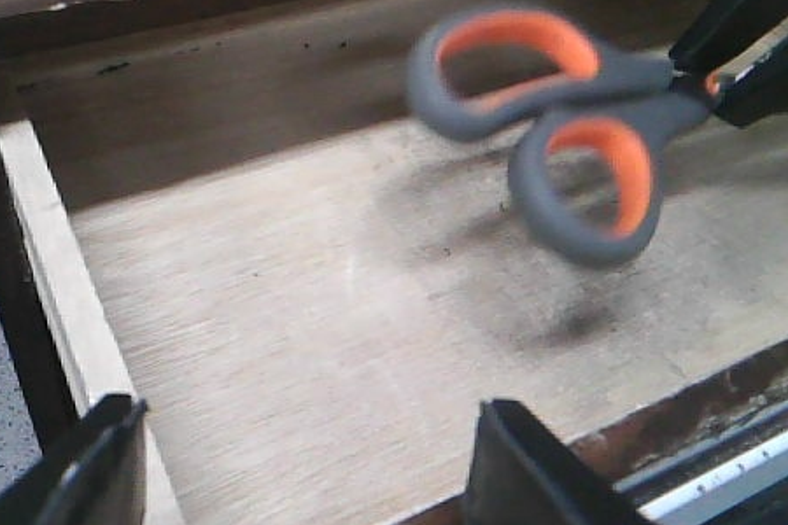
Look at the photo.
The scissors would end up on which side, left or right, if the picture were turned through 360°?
Right

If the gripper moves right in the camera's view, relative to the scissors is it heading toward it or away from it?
Toward it

